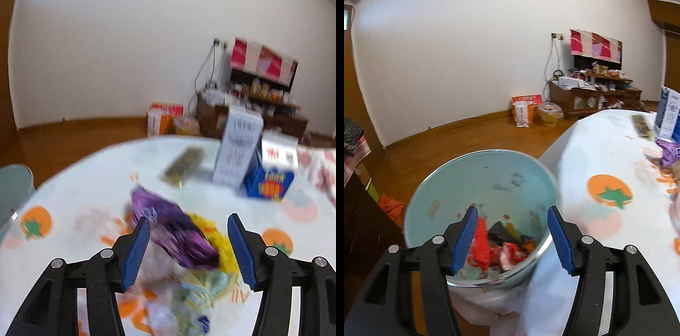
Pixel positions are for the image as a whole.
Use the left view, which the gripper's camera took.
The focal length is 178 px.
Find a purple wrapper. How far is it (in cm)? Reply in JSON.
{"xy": [175, 233], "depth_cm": 15.3}
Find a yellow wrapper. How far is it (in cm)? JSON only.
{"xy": [212, 236], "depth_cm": 15.5}
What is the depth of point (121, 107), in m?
1.831
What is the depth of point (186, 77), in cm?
178.0
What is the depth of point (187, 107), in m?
2.019
